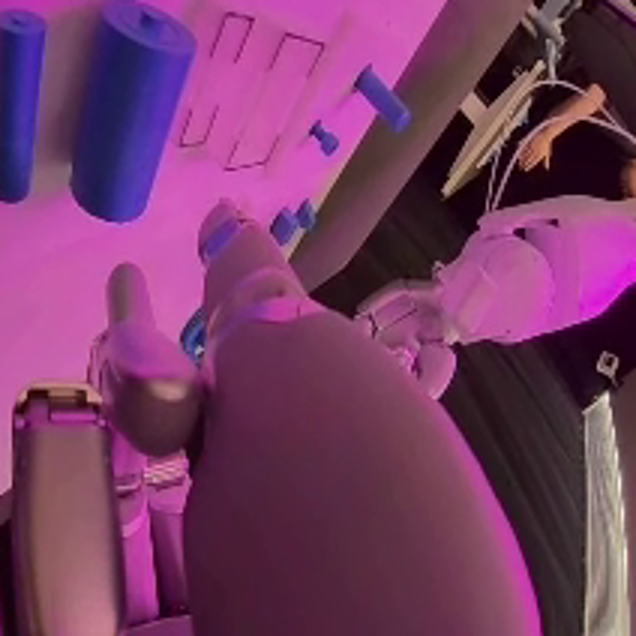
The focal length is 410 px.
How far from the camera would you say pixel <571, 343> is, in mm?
2835 mm
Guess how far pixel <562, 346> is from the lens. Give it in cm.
284.1 cm
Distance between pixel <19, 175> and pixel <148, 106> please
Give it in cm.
4.4 cm
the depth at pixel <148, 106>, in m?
0.107 m
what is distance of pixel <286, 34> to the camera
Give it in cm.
16.3 cm
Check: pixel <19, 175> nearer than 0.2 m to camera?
yes
